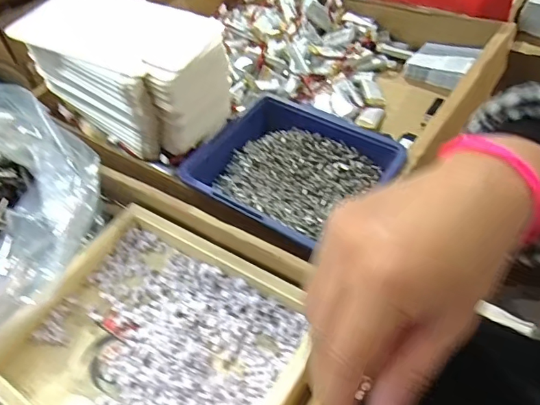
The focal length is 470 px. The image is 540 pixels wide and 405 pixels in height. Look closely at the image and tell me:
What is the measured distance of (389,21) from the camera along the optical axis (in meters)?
0.56

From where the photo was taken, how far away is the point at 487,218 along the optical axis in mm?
210

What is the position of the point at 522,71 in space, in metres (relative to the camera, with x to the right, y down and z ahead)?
(0.362, -0.188, 0.698)

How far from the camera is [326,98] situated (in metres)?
0.47

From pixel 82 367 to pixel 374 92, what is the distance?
37.1cm

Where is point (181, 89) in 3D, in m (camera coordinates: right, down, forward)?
(-0.067, -0.086, 0.354)

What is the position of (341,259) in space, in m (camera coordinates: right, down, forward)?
(0.031, 0.025, 0.205)

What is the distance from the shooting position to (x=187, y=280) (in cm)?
36.1

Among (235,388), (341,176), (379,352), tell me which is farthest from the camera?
(341,176)

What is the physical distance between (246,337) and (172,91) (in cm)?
18.5

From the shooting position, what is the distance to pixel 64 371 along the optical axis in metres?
0.32

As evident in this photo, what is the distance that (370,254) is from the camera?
0.658 feet

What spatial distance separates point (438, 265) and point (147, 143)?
27.2cm

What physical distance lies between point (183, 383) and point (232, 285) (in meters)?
0.08

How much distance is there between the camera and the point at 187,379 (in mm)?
302

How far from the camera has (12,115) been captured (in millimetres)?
384

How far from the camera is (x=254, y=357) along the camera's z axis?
31.4cm

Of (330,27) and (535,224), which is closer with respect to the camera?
(535,224)

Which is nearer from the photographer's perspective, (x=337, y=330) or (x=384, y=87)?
(x=337, y=330)

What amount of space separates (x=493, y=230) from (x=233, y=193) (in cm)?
20.4

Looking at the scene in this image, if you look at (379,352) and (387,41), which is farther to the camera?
(387,41)

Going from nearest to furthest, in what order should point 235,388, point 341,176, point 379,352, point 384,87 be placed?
point 379,352 → point 235,388 → point 341,176 → point 384,87

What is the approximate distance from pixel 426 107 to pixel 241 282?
274 mm
